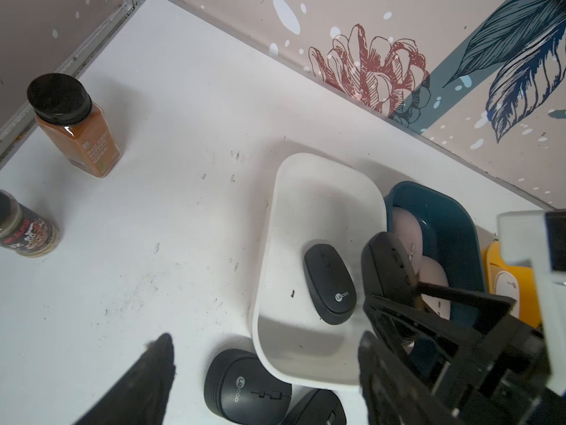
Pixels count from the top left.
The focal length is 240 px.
[request] Hit the blue bin at <449, 231> from its left side, as seen in the image: would it move toward the picture's middle?
[reply] No.
[request] Is the blue bin at <449, 231> closer to the left or right edge of the photo?
[reply] Right.
